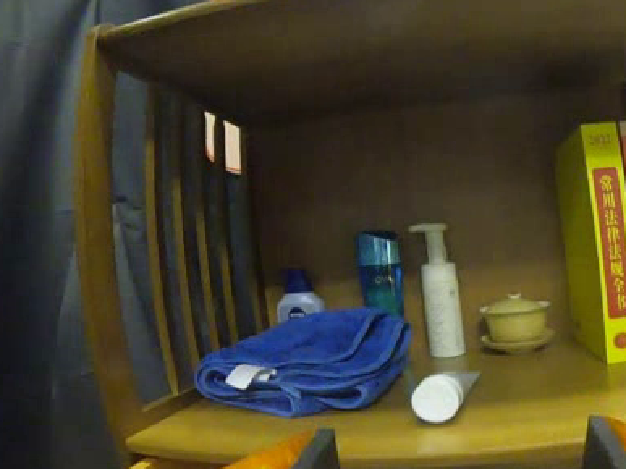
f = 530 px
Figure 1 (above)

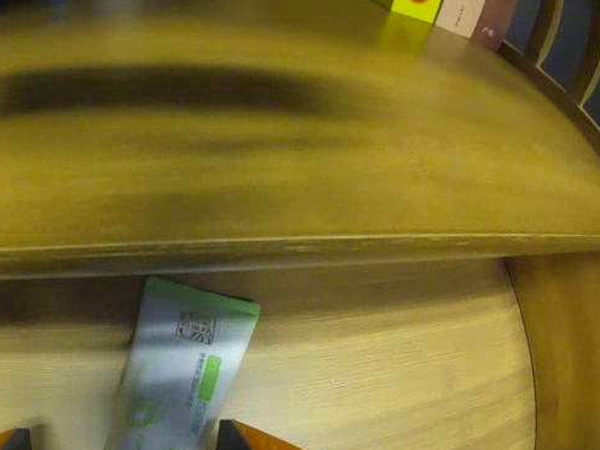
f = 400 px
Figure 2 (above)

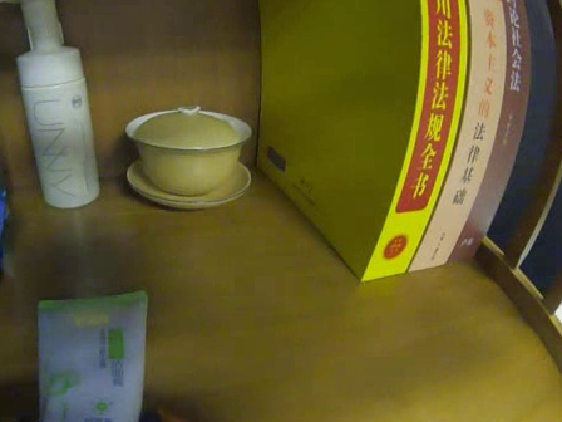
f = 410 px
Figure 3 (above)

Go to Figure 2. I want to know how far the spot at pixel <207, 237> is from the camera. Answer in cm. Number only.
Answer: 7.6
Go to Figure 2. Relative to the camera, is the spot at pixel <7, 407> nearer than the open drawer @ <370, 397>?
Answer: yes
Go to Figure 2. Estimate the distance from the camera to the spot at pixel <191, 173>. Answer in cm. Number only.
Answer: 8.4
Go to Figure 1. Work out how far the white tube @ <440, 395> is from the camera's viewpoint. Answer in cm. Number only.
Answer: 47.2
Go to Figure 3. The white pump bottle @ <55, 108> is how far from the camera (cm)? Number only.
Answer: 24.3
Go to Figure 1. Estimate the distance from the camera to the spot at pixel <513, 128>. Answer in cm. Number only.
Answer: 77.2
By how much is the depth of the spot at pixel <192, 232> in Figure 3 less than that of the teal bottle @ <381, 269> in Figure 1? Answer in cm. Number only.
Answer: 47.8
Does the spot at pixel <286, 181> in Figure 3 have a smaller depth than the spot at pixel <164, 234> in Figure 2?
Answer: no
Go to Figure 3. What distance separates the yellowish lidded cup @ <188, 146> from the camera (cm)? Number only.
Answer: 27.2
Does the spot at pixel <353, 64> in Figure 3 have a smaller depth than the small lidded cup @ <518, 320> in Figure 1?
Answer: yes
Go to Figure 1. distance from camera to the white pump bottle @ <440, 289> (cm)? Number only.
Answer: 72.1
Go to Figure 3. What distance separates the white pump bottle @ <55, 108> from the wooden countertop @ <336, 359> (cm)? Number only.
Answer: 25.2
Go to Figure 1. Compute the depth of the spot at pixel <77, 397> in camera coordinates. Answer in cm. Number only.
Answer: 102.2
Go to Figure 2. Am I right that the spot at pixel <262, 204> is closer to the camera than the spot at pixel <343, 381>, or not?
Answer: yes
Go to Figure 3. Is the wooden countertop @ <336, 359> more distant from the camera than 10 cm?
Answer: yes
